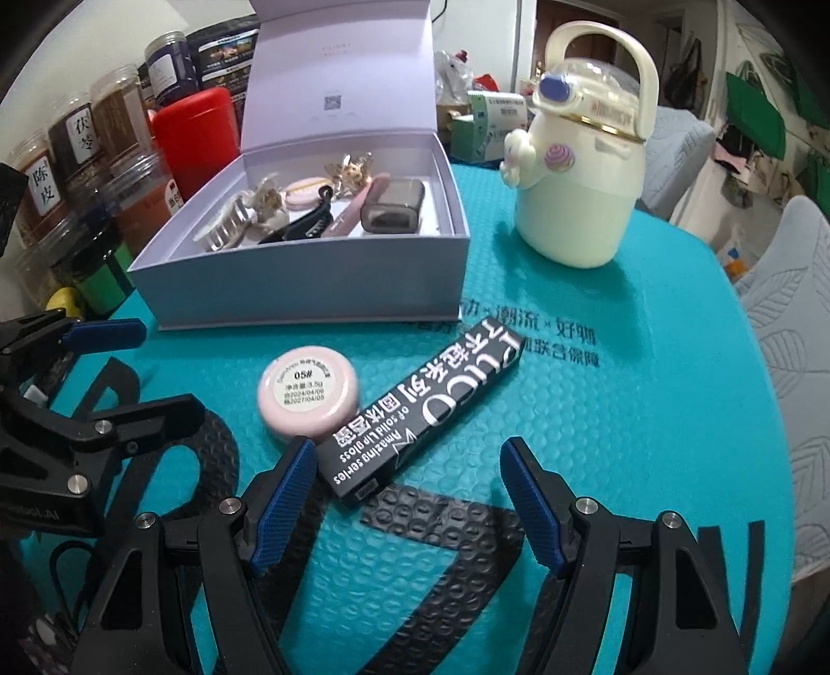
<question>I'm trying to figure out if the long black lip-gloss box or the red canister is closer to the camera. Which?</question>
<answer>The long black lip-gloss box is closer to the camera.</answer>
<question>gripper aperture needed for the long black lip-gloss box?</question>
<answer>Looks like 0.03 meters.</answer>
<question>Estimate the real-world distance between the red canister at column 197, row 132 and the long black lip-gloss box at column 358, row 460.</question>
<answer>Best guess: 0.35 meters.</answer>
